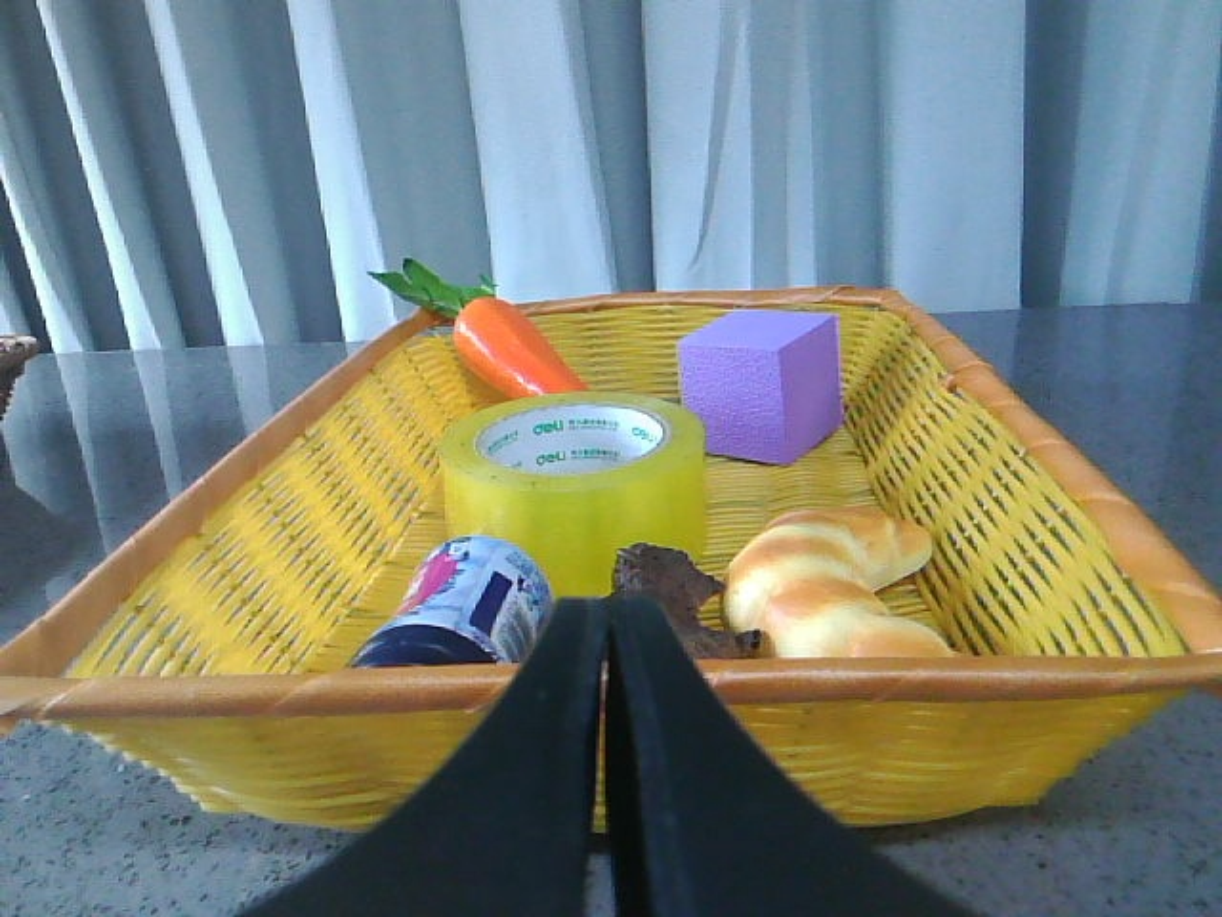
Input: Which one is less deep in the scene, the yellow basket at x=995, y=677 or the can at x=459, y=604?
Output: the yellow basket
Input: How broad is the purple cube at x=762, y=386?
Output: 8.5cm
Input: What's the distance to the bread roll at x=823, y=585 from the camera position?
Output: 28.0cm
Input: From this vantage point, how far off is the toy carrot at x=514, y=344?
Output: 51.3cm
Input: In the actual world, the yellow basket at x=995, y=677 is how far from the can at x=459, y=604?
Output: 15.3cm
